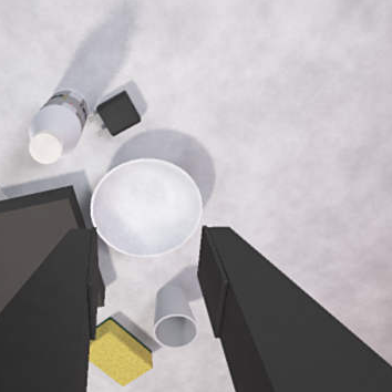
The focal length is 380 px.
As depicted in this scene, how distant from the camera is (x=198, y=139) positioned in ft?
1.70

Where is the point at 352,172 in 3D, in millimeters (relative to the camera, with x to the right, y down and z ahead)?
(212, -36, 583)

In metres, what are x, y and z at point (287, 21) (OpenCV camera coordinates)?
(0.106, -0.211, 0.472)

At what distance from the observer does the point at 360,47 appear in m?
0.50

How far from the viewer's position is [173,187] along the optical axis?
53.7cm

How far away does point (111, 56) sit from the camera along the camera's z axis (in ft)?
1.47

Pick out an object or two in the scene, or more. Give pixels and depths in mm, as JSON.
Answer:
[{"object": "bottle", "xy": [58, 125], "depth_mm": 345}, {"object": "cup", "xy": [174, 326], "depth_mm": 610}, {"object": "bowl", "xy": [146, 207], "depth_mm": 548}, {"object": "charger", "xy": [117, 114], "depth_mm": 460}, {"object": "sponge", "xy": [118, 352], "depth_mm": 623}, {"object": "box", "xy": [8, 243], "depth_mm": 492}]

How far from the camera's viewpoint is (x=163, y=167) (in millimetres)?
508

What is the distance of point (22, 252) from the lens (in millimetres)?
502

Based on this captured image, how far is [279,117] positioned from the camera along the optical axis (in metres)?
0.53

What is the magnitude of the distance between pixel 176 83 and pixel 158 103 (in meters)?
0.03

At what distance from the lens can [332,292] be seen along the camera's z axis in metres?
0.68
